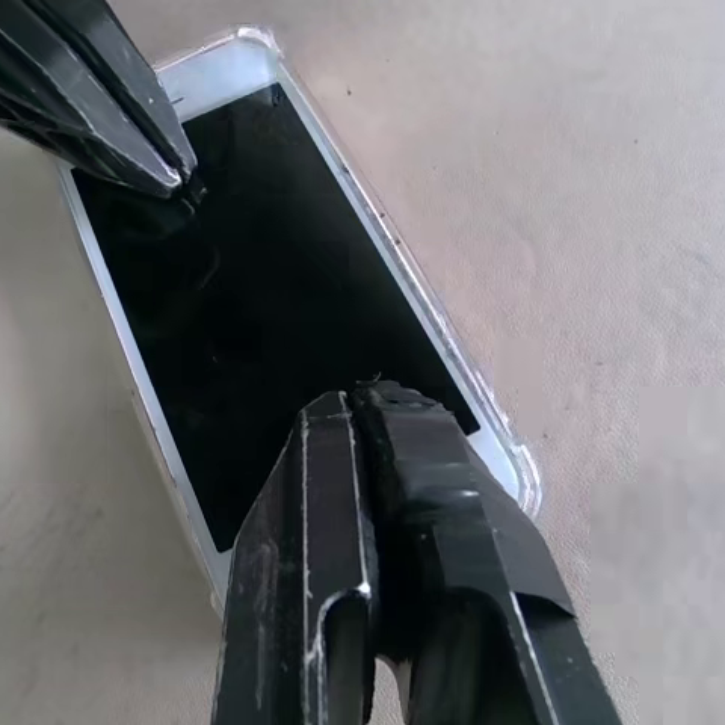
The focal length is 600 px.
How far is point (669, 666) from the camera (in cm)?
9.4
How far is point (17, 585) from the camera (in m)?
0.113
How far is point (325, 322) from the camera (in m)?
0.114
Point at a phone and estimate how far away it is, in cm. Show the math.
Pixel: (286, 295)
Opposite edges: (129, 373), (412, 260)
Span in pixels = √((412 - 129)² + (373 - 260)²) = 305 px
Real span ≈ 6.0 cm
Distance = focal length · real span / span in pixels = 600 · 6.0 / 305 = 11.8 cm
